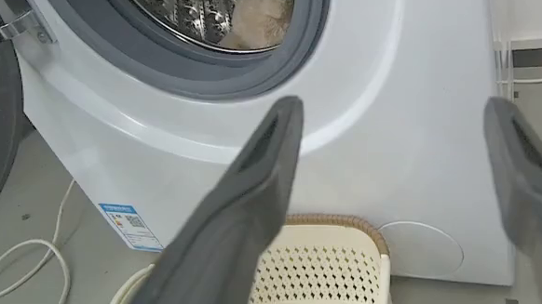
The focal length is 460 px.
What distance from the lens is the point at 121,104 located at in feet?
2.031

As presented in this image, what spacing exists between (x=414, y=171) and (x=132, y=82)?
34.8 cm

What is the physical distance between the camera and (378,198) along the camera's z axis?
0.517 meters

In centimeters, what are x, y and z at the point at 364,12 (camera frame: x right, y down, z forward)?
(7.9, -12.2, 38.5)

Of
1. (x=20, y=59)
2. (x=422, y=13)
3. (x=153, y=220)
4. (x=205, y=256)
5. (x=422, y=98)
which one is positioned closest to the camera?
(x=205, y=256)

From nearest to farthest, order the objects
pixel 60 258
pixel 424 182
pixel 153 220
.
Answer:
pixel 424 182, pixel 153 220, pixel 60 258

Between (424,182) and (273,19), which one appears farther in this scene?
(273,19)

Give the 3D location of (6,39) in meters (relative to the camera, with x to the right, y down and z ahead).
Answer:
(-0.286, -0.126, 0.558)

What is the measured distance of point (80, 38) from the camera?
564 millimetres

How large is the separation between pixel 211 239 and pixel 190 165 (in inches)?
21.45

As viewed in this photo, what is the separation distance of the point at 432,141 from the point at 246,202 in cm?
37.8

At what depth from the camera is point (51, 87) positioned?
2.041ft

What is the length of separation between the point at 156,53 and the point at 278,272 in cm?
32.2

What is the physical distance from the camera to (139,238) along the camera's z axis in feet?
2.669

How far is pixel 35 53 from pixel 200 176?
24.1cm

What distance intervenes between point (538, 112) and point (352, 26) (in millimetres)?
556

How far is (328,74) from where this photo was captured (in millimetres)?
451

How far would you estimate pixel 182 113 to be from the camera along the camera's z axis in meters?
0.586

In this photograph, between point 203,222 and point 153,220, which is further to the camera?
point 153,220

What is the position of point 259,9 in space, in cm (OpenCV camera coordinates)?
(-1.8, -18.8, 60.3)

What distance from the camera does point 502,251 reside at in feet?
1.629

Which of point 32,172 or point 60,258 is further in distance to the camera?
point 32,172

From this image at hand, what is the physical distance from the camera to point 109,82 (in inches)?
23.69
